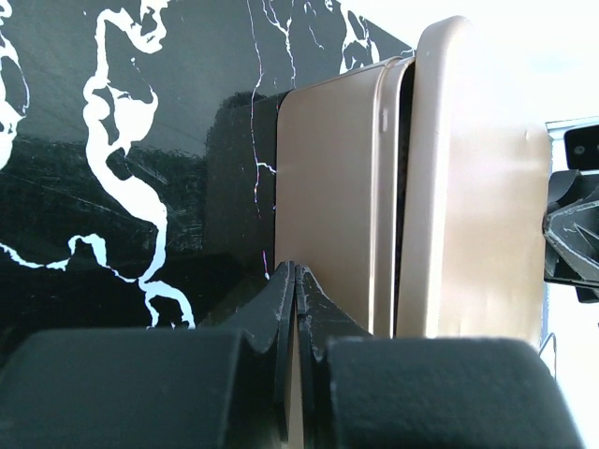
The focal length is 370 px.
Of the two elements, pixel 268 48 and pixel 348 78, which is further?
pixel 268 48

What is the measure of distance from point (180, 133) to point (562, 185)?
0.326 metres

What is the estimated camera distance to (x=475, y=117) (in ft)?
0.473

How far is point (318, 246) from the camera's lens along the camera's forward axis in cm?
15.0

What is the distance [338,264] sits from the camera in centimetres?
14.3

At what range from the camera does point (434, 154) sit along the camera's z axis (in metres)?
0.125

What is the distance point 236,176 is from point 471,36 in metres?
0.105

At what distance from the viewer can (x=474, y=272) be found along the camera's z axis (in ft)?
0.510

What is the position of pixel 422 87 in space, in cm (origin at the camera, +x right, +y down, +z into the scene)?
(4.3, -5.0, 12.9)

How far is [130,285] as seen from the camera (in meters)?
0.122

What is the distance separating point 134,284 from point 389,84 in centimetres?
11.3

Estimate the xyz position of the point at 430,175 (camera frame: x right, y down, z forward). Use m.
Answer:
(0.044, -0.018, 0.125)

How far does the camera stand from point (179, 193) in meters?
0.134

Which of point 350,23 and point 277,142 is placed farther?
point 350,23

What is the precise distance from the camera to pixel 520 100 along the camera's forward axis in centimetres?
19.2

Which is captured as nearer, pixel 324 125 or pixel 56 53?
pixel 56 53

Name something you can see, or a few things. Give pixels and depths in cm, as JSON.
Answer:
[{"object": "lid", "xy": [469, 187], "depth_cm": 14.3}]

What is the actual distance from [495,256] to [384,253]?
0.081 meters
